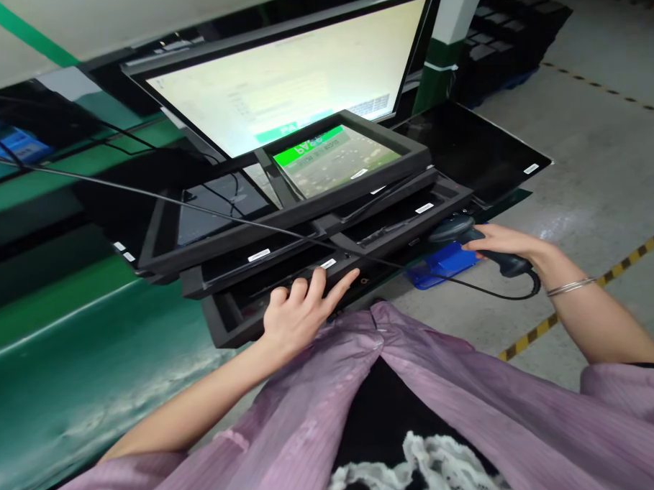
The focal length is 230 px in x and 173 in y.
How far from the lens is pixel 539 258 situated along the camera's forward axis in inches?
10.54

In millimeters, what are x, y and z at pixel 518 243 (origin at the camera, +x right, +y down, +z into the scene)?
(270, -3, 282)

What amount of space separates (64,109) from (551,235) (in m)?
2.322

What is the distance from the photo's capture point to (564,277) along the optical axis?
0.251m

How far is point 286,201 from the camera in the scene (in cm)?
33.4

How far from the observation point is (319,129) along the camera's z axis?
1.630 ft

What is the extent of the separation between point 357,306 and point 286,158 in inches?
38.96

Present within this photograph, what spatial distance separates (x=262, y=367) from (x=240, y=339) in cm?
5.1

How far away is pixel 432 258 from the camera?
77.8cm

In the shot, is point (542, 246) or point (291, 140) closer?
point (542, 246)

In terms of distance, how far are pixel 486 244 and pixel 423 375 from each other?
0.802 ft

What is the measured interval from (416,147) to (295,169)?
308mm

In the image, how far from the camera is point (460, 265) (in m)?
0.848

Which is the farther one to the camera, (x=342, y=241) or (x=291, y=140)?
(x=291, y=140)

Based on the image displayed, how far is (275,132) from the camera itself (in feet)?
1.546

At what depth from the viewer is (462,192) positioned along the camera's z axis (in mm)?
317

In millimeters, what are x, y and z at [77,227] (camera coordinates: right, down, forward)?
(-589, -57, 656)

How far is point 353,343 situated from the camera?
375 mm

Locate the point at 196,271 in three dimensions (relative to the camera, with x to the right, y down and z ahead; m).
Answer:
(-0.174, 0.047, 0.349)

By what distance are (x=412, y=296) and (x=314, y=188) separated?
106.8cm
